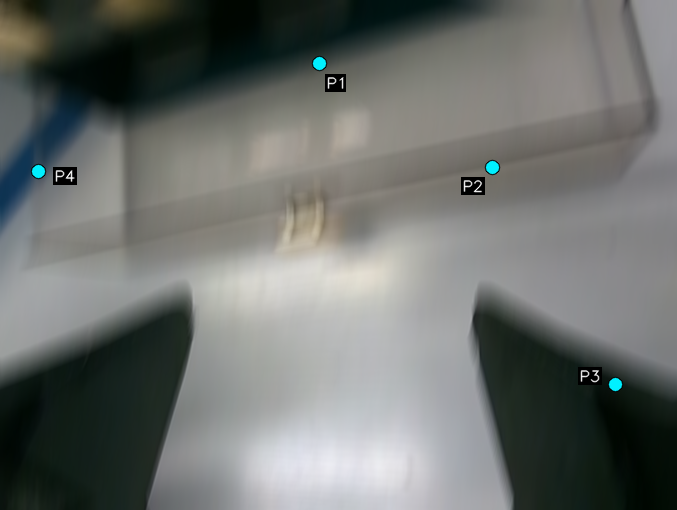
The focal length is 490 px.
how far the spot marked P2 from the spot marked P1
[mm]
about 140 mm
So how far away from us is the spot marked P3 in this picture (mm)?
about 79 mm
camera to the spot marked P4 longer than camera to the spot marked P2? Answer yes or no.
yes
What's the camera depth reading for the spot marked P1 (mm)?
about 321 mm
